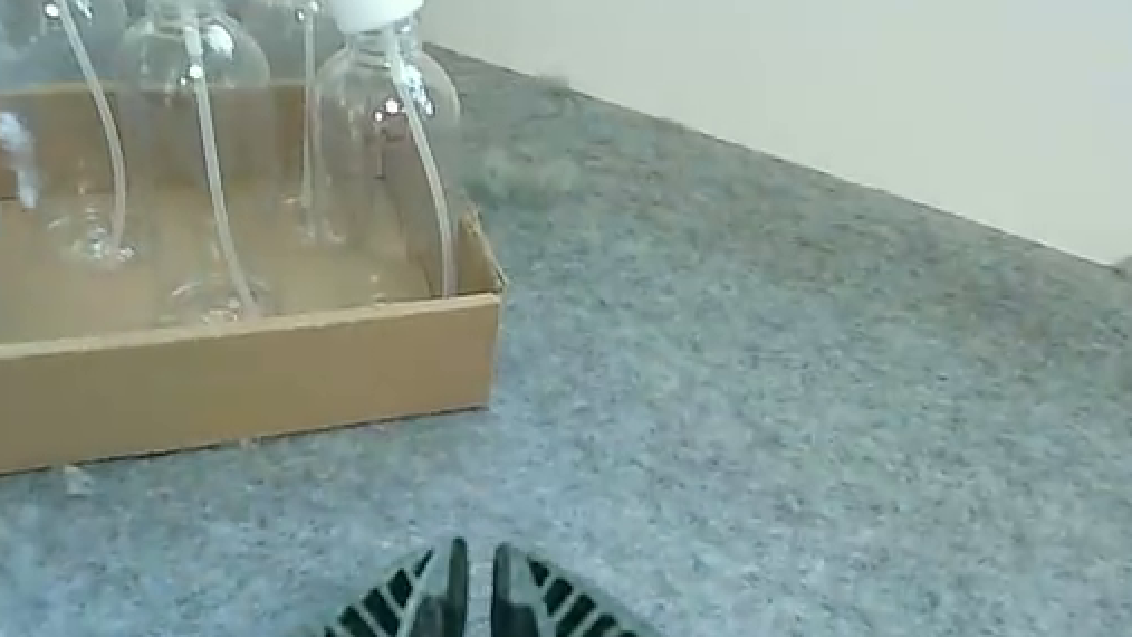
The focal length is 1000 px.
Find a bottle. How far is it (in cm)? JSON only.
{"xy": [389, 103], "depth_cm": 26.0}
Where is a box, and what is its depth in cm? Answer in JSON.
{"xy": [25, 365], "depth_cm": 24.0}
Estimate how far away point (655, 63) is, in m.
0.462
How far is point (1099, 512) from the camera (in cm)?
30.3
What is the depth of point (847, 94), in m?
0.426
